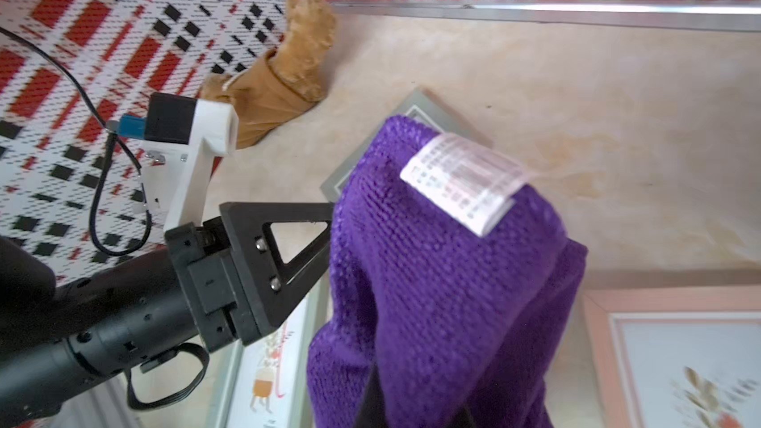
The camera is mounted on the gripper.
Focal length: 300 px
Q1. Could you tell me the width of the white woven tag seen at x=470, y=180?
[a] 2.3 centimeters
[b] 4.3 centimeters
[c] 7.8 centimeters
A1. [a]

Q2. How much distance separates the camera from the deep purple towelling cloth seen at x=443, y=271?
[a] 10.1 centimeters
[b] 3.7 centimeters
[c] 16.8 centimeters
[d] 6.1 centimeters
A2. [d]

